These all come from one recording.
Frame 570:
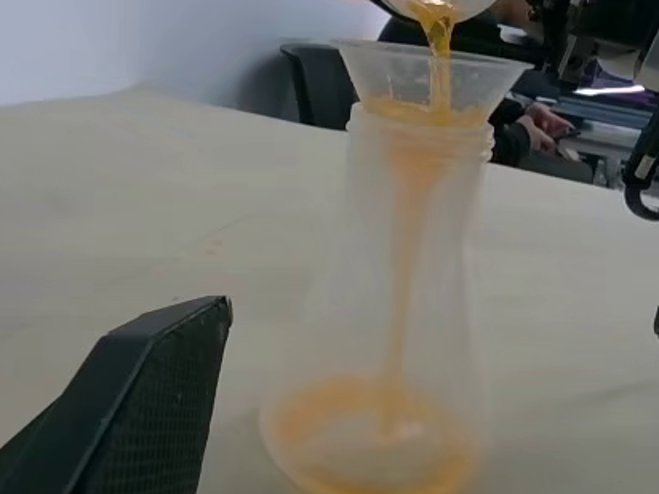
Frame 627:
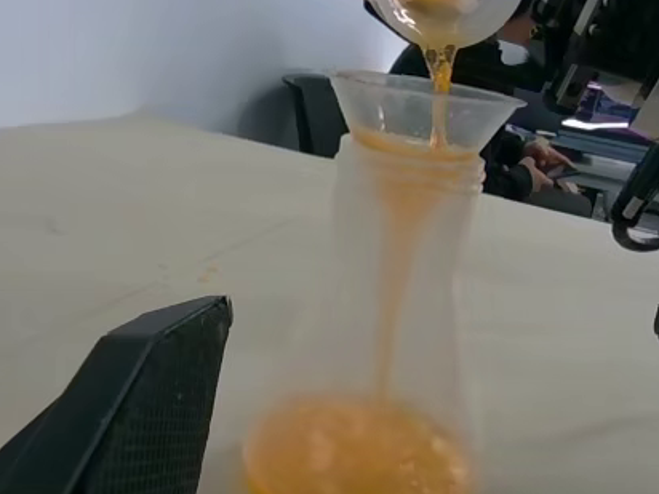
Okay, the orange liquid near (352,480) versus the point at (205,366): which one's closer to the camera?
The point at (205,366) is nearer the lens.
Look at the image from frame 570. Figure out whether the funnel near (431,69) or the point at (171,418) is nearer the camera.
It looks like the point at (171,418) is nearer.
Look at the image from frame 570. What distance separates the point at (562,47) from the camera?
That's 22.6 centimeters.
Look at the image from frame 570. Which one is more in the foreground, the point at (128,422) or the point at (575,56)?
It's the point at (128,422).
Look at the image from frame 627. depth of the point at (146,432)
About 7.0 centimeters.
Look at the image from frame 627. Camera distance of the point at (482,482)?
23.8 centimeters.
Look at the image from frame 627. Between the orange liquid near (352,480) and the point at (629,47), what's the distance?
17.4 centimeters or so.
